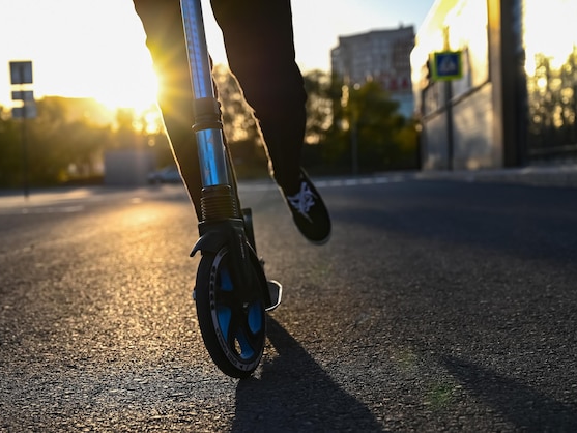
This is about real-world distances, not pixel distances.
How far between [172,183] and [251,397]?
37.0 metres

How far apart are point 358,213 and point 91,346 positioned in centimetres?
545

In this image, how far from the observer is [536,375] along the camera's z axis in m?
1.59

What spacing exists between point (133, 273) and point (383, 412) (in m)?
2.32

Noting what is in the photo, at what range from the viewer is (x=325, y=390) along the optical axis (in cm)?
153

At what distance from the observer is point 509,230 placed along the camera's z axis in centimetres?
508

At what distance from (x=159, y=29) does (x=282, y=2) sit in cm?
38

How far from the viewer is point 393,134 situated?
60835 mm

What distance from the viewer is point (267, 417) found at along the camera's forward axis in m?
1.36

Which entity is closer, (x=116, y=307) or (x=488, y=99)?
(x=116, y=307)

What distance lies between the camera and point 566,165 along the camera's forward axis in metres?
19.4

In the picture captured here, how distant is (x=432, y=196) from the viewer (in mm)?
10974

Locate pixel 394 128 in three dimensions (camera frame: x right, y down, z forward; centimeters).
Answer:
(899, -745, 6152)

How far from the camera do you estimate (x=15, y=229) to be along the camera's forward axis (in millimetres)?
6812

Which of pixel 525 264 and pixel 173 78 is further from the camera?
pixel 525 264

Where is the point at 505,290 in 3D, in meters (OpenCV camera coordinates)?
(0.81, 0.28, 2.71)

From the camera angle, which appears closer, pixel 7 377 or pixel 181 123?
pixel 7 377

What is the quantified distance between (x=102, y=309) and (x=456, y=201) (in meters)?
7.24

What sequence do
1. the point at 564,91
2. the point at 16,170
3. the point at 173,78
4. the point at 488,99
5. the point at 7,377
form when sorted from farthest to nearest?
the point at 16,170, the point at 488,99, the point at 564,91, the point at 173,78, the point at 7,377

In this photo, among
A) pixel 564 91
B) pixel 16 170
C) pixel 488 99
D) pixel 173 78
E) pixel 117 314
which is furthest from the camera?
pixel 16 170

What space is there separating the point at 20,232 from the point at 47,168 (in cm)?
5362

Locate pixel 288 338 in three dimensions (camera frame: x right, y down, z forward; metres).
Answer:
(0.00, 0.34, 2.04)

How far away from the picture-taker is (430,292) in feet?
8.85
